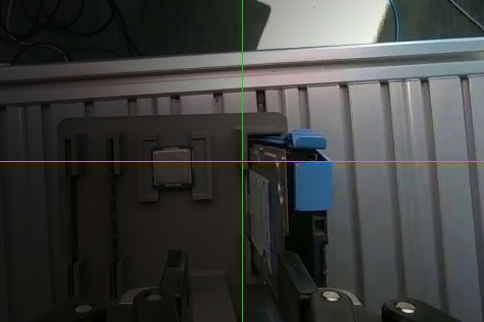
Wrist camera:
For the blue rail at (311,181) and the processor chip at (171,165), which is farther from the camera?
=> The processor chip
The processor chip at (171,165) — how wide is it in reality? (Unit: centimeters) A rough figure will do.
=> About 3 cm
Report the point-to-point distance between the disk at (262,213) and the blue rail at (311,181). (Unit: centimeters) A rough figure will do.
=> About 8 cm
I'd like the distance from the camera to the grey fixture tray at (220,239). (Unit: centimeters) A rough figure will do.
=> About 36 cm
